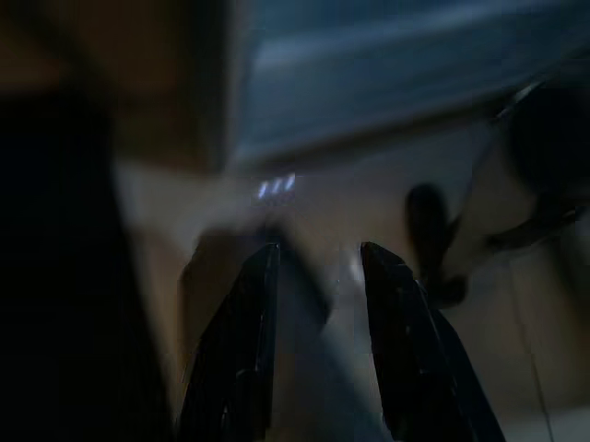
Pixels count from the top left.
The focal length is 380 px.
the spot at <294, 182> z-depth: 59.9 cm.
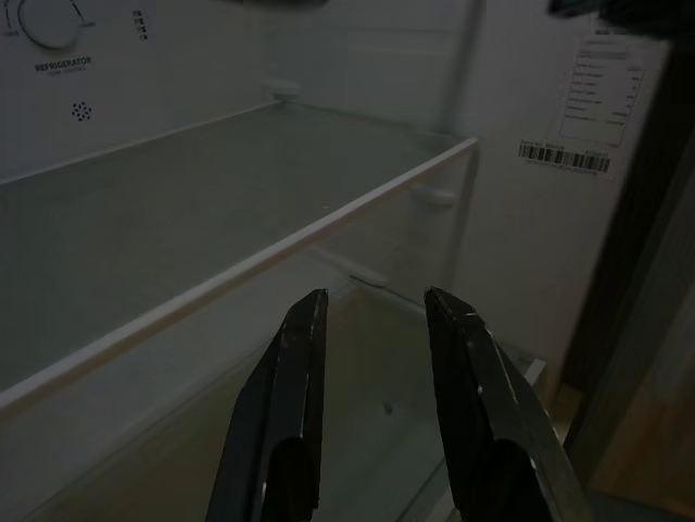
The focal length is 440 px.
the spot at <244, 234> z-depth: 28.9 cm.
